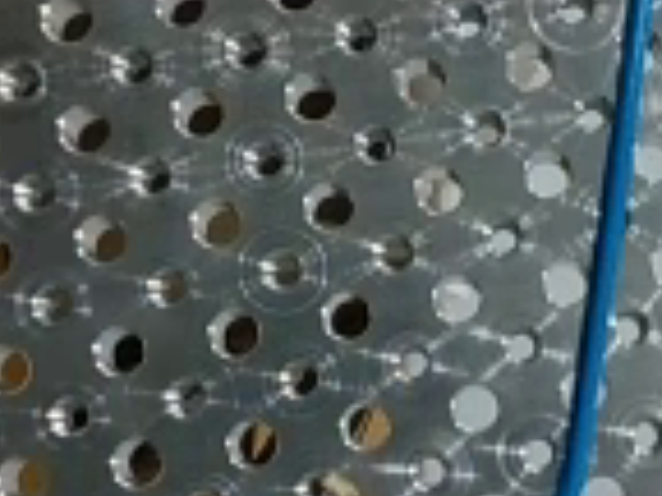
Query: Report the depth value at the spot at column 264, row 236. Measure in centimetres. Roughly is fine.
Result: It's roughly 25 centimetres from the lens.
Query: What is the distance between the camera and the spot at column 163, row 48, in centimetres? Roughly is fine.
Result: Around 26 centimetres.
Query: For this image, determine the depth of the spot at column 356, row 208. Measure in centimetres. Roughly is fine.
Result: About 25 centimetres from the camera.
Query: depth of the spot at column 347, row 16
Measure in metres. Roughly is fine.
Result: 0.26 metres, roughly.
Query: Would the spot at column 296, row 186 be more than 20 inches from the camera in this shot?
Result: no
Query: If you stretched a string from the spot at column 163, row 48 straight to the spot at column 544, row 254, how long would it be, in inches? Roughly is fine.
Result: They're about 3 inches apart.
